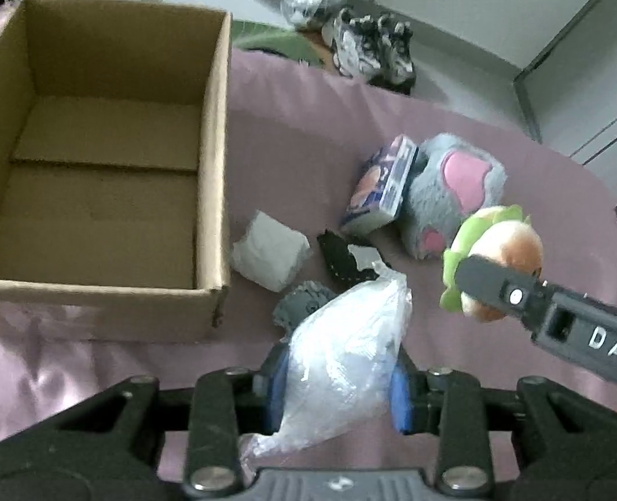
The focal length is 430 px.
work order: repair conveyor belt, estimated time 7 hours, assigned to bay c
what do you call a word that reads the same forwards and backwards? it's called a palindrome.
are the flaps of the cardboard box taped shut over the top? no, it's open
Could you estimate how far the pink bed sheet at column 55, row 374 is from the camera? 8.2in
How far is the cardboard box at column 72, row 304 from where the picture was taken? 6.2in
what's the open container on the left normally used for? it's normally used for packing, storing or shipping things.
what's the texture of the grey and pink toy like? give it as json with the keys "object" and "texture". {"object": "grey and pink toy", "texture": "soft and fuzzy"}
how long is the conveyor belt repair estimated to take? it's estimated to take 7 hours.
